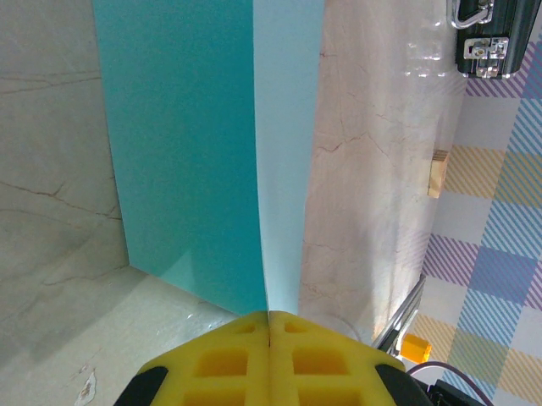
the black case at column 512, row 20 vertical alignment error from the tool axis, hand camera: Up: 93 millimetres
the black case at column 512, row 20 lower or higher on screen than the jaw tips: Higher
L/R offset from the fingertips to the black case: Right: 249 millimetres
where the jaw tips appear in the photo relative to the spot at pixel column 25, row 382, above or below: Above
